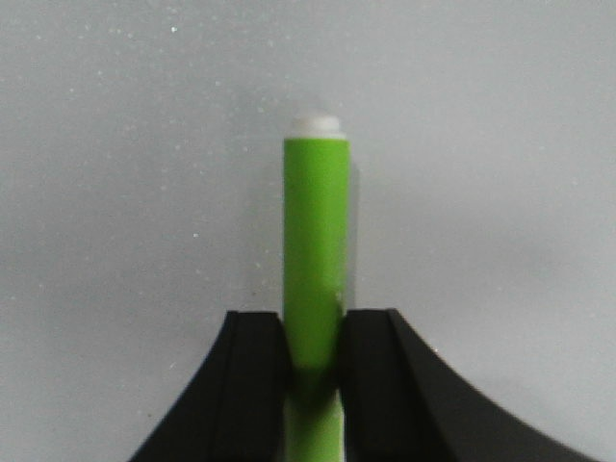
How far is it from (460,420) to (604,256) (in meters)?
0.08

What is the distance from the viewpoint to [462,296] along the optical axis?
125mm

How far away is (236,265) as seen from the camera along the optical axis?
0.12m

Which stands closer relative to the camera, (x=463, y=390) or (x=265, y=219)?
(x=463, y=390)

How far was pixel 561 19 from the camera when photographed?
117 mm

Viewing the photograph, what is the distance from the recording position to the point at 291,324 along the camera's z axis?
0.356 ft

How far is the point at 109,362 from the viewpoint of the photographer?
12.8 centimetres

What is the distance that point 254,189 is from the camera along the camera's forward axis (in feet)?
0.40

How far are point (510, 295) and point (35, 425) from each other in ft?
0.44

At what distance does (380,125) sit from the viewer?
0.394 feet

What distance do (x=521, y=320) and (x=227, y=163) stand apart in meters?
0.09

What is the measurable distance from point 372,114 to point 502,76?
0.03 m

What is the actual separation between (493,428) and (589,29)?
9.9cm

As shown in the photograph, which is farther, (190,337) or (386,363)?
(190,337)

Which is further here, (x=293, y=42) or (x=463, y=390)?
(x=293, y=42)

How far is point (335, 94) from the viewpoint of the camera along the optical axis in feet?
0.39

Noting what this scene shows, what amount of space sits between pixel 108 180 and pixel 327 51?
0.212ft

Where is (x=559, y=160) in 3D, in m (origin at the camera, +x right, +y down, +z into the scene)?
(0.064, -0.015, 0.121)

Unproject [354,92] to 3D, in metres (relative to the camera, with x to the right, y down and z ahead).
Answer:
(0.012, -0.032, 0.119)

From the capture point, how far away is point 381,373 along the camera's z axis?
0.09 metres

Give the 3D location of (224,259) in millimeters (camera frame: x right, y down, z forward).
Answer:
(-21, 10, 125)
